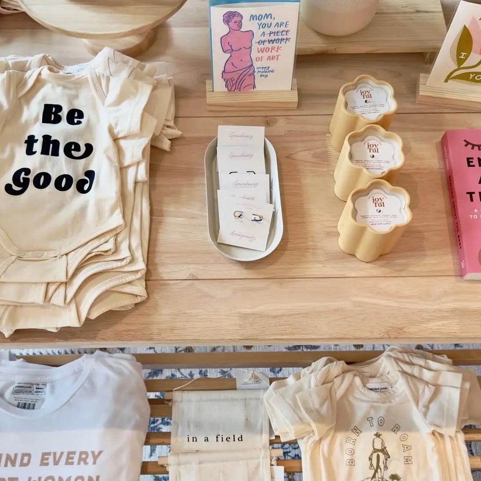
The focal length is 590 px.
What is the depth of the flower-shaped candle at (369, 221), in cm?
87.5
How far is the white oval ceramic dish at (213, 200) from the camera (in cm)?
95.0
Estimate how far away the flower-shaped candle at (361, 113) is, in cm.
93.9
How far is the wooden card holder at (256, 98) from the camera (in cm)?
102.1
